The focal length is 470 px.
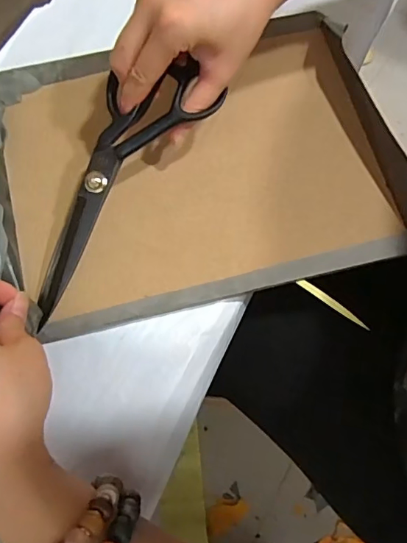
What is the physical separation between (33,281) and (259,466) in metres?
0.804

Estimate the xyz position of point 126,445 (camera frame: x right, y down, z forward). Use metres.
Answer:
(-0.057, 0.128, 0.334)

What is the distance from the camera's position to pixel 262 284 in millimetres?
366

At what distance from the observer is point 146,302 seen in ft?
1.168

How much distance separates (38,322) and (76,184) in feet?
0.398

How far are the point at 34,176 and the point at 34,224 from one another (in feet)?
0.141

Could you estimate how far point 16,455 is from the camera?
0.763ft

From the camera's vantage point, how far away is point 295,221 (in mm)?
383

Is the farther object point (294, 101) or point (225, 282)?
point (294, 101)

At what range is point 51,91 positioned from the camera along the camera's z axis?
1.344ft

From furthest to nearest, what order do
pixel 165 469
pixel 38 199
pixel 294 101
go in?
pixel 294 101 → pixel 38 199 → pixel 165 469

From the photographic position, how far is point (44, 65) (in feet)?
1.386

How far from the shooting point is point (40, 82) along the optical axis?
0.418 m

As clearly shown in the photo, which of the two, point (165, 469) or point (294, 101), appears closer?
point (165, 469)

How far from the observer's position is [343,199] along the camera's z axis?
0.389 meters

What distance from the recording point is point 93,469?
0.323m

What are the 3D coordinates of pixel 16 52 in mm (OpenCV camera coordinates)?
(-176, -203, 435)

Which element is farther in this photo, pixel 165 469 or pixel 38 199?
pixel 38 199

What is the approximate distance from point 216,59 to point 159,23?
0.048 m

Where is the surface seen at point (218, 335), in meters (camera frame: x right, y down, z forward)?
(0.010, 0.051, 0.367)

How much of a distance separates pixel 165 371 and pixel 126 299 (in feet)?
0.207

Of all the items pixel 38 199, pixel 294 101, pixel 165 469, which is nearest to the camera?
pixel 165 469

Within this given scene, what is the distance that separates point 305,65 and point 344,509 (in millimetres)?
439
